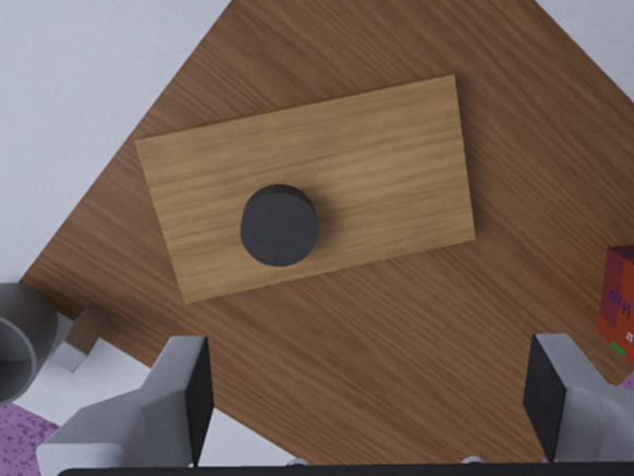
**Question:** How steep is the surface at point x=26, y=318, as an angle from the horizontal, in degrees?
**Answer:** 87

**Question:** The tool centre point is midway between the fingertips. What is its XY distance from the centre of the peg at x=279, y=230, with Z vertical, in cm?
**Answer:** 3.8

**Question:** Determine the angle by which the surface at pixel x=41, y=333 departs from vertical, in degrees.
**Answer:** 3

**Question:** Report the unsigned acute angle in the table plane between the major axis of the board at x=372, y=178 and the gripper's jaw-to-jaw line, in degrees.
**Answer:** 11

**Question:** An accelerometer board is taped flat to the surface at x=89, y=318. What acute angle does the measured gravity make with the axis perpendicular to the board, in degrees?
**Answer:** 90

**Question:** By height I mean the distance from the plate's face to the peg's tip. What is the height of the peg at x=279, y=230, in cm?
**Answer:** 2.2

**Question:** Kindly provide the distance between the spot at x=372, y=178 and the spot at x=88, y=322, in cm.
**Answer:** 20.7

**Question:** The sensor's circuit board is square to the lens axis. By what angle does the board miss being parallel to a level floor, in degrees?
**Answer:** 20

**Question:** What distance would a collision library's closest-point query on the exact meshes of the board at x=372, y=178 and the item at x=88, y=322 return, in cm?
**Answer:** 5.5

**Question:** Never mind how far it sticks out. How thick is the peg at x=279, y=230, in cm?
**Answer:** 4.8

